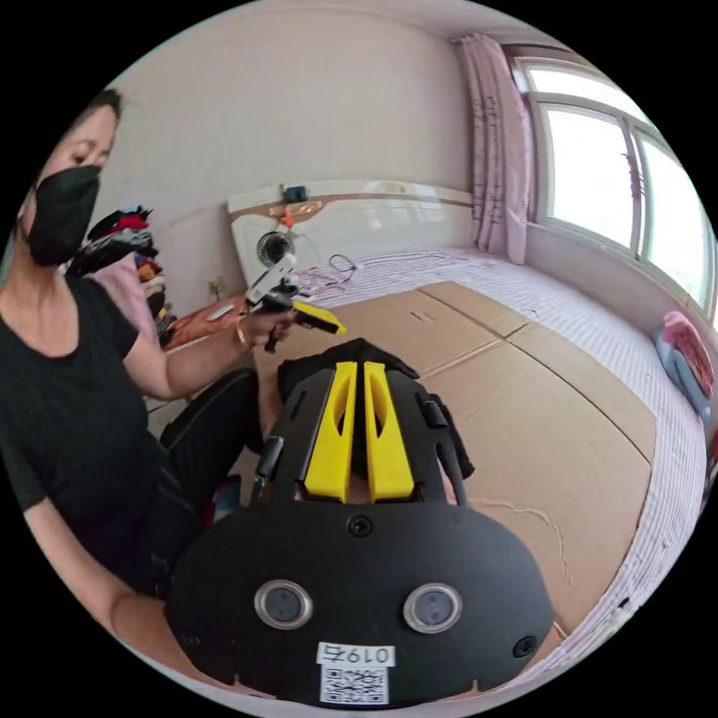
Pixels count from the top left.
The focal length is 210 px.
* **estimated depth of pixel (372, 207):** 52.3 inches.
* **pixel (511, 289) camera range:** 42.8 inches.
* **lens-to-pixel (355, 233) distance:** 54.2 inches.
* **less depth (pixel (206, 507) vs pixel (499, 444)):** Pixel (499, 444).
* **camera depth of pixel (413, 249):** 64.3 inches.
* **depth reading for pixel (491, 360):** 23.2 inches.
